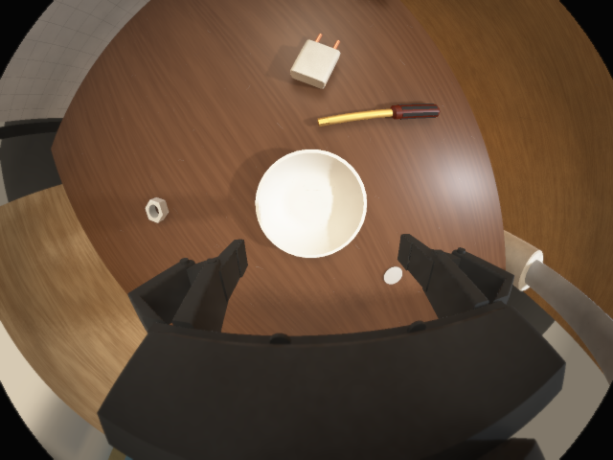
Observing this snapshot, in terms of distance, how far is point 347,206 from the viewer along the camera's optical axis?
210 mm

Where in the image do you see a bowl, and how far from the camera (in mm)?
(310, 203), 215 mm

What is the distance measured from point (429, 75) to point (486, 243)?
0.245m

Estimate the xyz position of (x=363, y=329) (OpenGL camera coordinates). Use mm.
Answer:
(84, -146, -282)

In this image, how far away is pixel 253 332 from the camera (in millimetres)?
284

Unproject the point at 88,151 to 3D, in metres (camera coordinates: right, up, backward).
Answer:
(-0.334, 0.120, -0.185)

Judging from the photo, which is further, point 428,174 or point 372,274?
point 372,274

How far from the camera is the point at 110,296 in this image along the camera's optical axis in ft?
1.092

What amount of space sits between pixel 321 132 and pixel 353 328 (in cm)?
25.9

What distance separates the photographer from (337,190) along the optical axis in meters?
0.210

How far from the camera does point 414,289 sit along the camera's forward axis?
0.259 meters

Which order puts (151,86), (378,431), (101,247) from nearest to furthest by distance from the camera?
(378,431) < (151,86) < (101,247)

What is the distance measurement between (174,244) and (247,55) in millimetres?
240

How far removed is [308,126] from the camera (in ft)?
0.631

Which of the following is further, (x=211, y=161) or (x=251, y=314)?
(x=251, y=314)

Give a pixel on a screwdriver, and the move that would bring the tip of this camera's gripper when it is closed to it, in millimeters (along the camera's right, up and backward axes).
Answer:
(392,112), offset (74, 127, -53)

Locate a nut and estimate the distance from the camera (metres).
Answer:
(153, 212), 0.215 metres

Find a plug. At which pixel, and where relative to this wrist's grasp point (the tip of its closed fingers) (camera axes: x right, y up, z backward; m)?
[315, 62], offset (-0.002, 0.163, -0.028)

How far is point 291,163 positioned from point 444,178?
17.7cm

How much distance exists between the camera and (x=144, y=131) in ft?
0.610

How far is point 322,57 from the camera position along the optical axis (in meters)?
0.149

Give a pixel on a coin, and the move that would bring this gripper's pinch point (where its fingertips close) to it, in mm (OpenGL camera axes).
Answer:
(393,275), offset (98, -45, -126)
